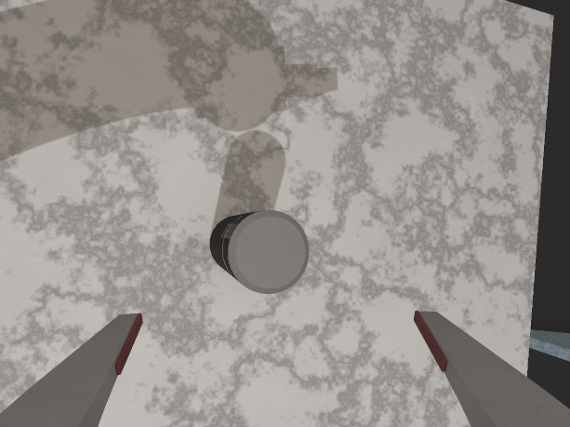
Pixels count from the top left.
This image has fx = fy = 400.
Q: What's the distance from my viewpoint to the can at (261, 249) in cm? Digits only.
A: 25.0
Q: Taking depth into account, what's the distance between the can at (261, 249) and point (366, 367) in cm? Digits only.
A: 23.1
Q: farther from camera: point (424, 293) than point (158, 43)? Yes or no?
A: Yes
